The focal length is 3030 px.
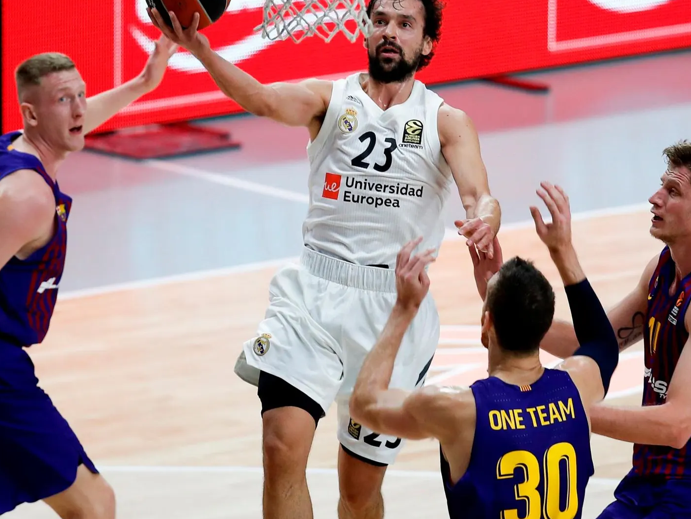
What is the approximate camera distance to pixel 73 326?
1821 centimetres

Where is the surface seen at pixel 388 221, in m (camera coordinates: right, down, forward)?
(0.17, -0.15, 11.92)

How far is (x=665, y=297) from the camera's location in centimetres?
1052

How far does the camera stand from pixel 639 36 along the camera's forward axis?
1174 inches

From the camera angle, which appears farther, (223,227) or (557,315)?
(223,227)

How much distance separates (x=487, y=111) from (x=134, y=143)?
3.92 m

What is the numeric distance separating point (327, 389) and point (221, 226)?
34.5 ft

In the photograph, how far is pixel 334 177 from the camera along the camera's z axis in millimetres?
11992

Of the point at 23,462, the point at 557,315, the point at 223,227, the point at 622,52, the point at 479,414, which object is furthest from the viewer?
the point at 622,52

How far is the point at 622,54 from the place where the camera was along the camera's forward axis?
29.9m

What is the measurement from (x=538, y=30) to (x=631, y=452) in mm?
13580

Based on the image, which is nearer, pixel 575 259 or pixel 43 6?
pixel 575 259

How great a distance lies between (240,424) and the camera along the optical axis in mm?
15599

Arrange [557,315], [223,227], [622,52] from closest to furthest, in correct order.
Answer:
1. [557,315]
2. [223,227]
3. [622,52]

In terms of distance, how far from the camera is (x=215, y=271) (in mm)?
20261

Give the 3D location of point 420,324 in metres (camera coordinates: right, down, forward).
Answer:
(0.30, 0.26, 12.07)

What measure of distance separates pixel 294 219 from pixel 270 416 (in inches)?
433

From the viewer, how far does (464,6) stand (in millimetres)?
27521

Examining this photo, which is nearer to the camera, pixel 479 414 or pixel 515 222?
pixel 479 414

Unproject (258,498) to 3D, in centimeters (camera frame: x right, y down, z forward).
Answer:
(-40, 109, 1383)

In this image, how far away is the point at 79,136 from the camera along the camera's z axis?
35.0 ft

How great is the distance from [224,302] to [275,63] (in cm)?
704

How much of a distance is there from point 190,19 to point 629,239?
1078cm
